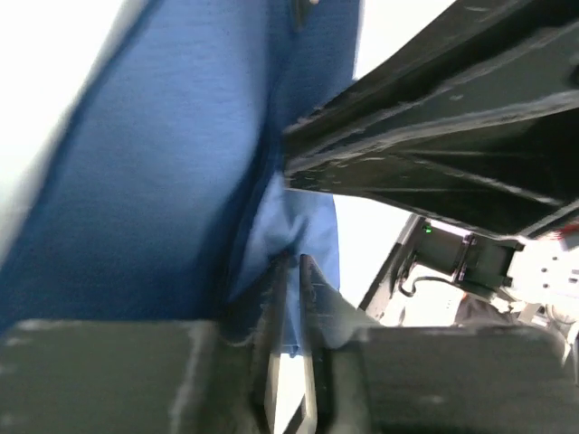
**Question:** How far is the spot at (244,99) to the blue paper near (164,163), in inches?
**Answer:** A straight line from the spot at (244,99) to the blue paper near (164,163) would be 1.2 inches long.

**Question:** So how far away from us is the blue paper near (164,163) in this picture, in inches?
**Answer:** The depth of the blue paper near (164,163) is 3.1 inches.

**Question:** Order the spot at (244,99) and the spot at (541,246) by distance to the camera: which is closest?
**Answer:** Of the spot at (244,99) and the spot at (541,246), nearest the camera position is the spot at (244,99).

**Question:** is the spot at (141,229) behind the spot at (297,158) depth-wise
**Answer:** nope

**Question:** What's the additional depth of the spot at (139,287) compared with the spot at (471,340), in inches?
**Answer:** The spot at (139,287) is farther from the camera than the spot at (471,340) by 2.1 inches.

